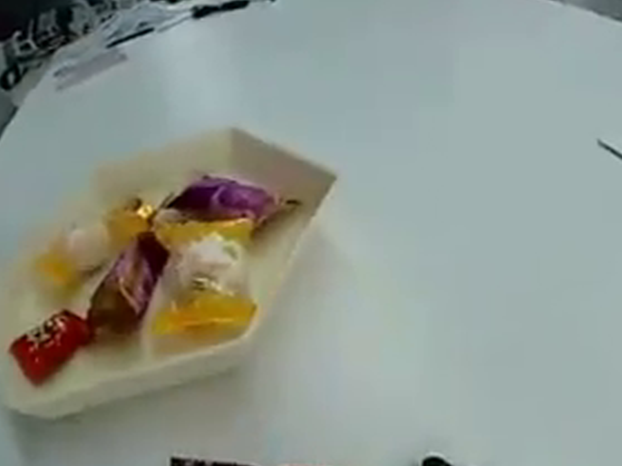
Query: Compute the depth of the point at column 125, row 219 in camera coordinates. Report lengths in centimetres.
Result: I'd say 27.2 centimetres.
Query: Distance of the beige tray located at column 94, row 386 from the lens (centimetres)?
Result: The camera is 17.1 centimetres from the beige tray located at column 94, row 386.
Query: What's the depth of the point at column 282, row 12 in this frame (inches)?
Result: 36.5 inches.
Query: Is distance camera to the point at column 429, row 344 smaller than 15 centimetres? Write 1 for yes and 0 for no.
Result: 0
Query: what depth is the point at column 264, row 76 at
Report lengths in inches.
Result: The depth is 21.1 inches.
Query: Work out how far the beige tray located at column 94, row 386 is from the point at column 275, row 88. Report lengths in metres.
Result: It comes to 0.390 metres.
